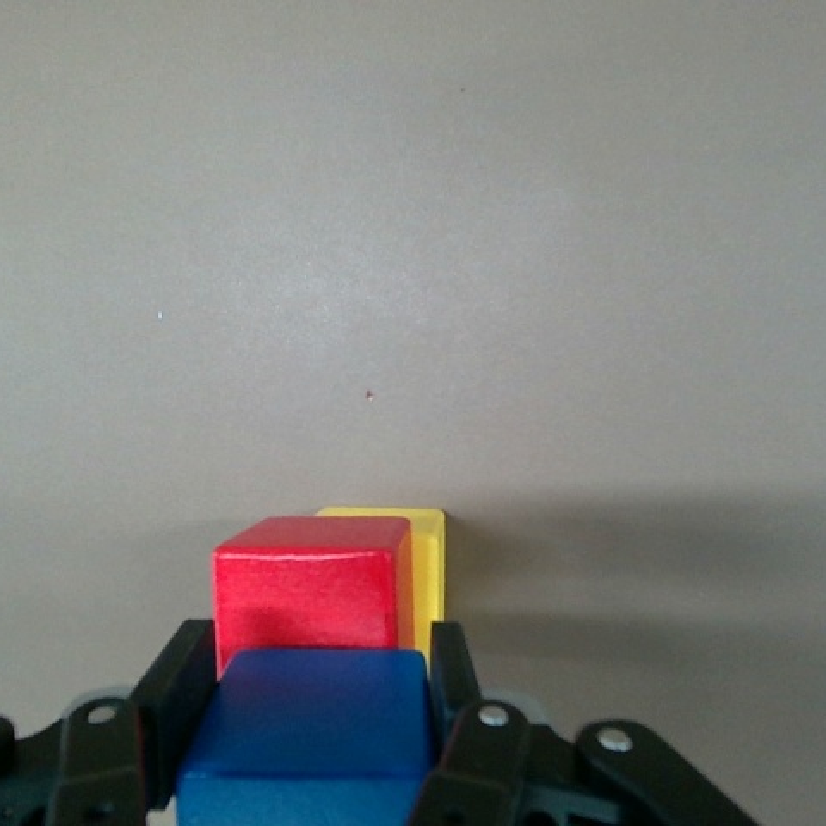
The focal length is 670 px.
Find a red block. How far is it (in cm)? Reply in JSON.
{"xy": [302, 580], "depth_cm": 15.8}
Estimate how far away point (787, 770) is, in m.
0.25
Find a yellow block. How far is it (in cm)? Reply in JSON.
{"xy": [427, 523], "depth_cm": 24.1}
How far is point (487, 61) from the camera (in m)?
0.26
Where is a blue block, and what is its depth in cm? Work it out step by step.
Location: (314, 735)
Opposite edges: (197, 737), (431, 737)
Size in the image = 431 − 197 = 234 px
True size ≈ 4.5 cm
Distance = focal length × true size / size in the image = 670 × 4.5 / 234 = 12.9 cm
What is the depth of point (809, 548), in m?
0.24
